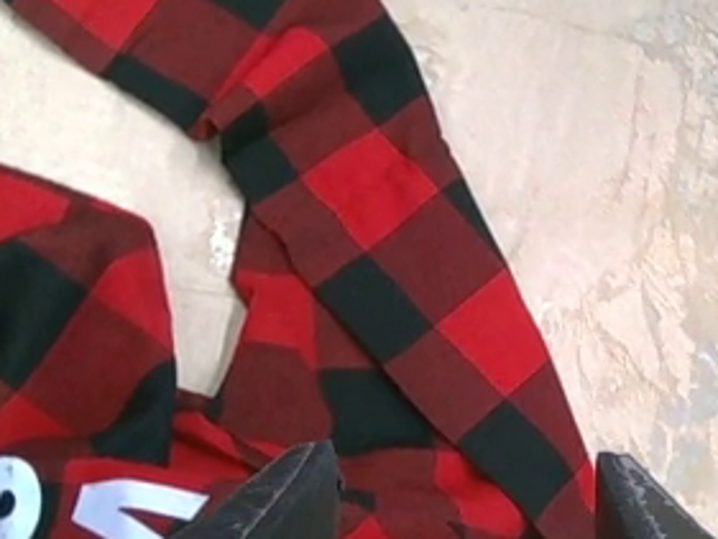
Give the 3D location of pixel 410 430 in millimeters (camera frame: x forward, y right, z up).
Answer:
(353, 19, -57)

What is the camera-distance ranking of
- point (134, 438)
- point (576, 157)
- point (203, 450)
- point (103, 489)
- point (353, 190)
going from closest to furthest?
point (103, 489)
point (134, 438)
point (203, 450)
point (353, 190)
point (576, 157)

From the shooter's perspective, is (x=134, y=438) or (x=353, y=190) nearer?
(x=134, y=438)

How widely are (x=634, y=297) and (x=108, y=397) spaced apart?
220 millimetres

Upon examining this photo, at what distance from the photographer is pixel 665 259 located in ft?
1.410

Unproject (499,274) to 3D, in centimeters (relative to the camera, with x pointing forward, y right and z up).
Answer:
(38.9, 5.6, -0.2)

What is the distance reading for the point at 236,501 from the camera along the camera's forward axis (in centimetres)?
12.0

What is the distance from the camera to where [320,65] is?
0.393 metres

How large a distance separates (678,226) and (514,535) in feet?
0.570

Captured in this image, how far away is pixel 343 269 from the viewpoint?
14.96 inches

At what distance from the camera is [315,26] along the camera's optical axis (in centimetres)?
40.0

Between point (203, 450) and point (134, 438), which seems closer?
point (134, 438)

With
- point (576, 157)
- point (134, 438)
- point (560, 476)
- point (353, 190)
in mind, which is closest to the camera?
point (134, 438)

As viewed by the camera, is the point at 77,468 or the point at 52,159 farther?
the point at 52,159

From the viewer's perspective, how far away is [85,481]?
0.277 meters

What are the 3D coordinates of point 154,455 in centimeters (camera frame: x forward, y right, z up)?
(29.6, -5.7, -5.4)

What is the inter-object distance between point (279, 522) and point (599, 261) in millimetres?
329

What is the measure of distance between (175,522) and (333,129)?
0.185 meters

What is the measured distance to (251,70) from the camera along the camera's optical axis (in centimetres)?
38.1

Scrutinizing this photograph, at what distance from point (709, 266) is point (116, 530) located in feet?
0.942

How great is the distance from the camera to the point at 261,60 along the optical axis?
38.6 cm

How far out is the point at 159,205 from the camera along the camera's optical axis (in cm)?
37.7

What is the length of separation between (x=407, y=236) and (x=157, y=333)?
0.356 ft
